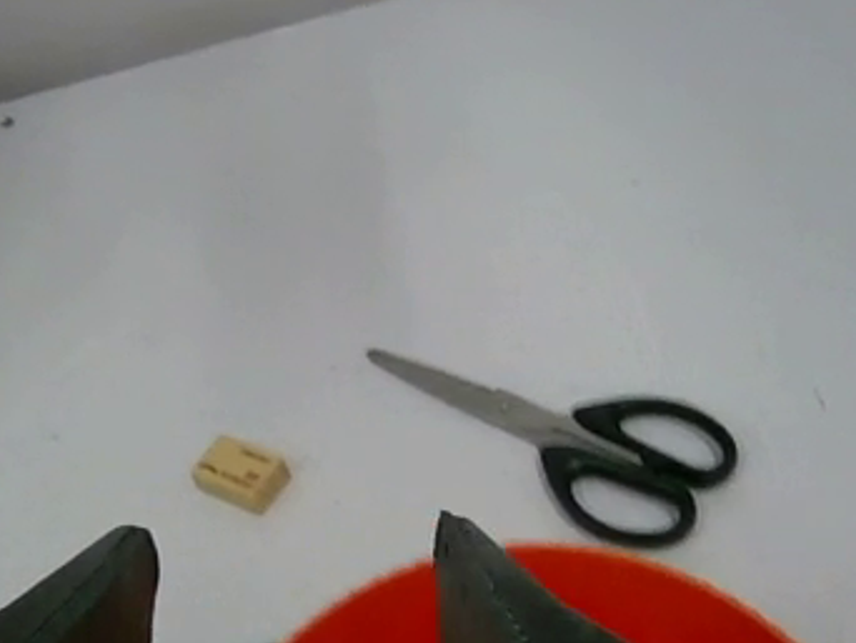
The overall length of the tan eraser works out to 34 millimetres.
The tan eraser is roughly 24 millimetres across.
Straight-line distance, the tan eraser near column 239, row 471 to the scissors near column 584, row 444: 132 millimetres.
The tan eraser appears at a camera distance of 387 millimetres.
